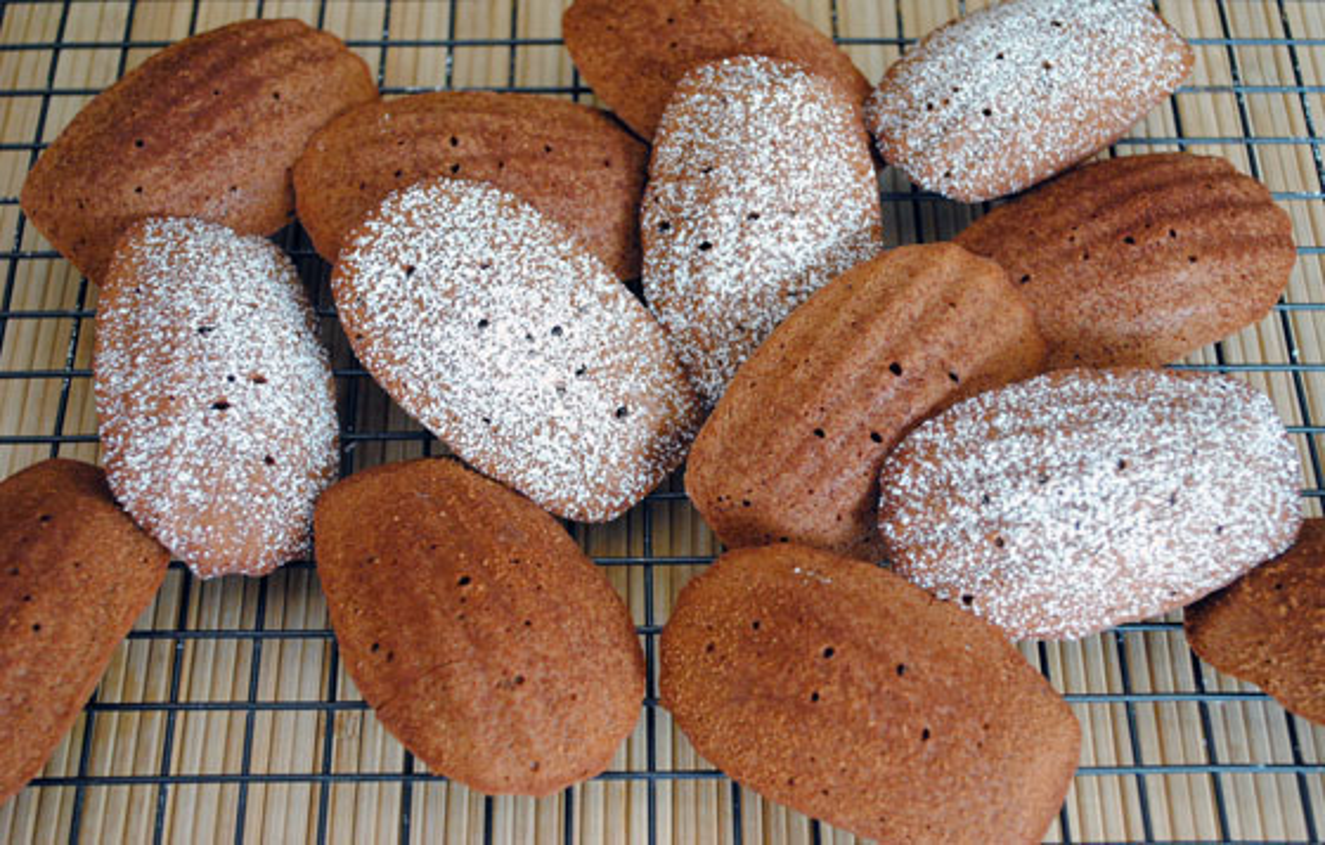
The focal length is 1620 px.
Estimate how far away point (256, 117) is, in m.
0.310
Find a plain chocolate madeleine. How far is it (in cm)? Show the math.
Pixel: (864, 701)
Edges: (670, 621), (1063, 787)
Apparent span = sqrt((1063 - 670)^2 + (787 - 621)^2) = 427 px
Real span ≈ 7.0 cm
Depth = focal length * real span / apparent span = 1620 * 7.0 / 427 = 26.6 cm
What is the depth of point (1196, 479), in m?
0.273
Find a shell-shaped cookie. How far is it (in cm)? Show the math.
Pixel: (1089, 498)
Edges: (881, 526), (1297, 469)
Apparent span = sqrt((1297 - 881)^2 + (526 - 469)^2) = 420 px
Real span ≈ 7.2 cm
Depth = focal length * real span / apparent span = 1620 * 7.2 / 420 = 27.8 cm
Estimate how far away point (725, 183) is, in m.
0.298
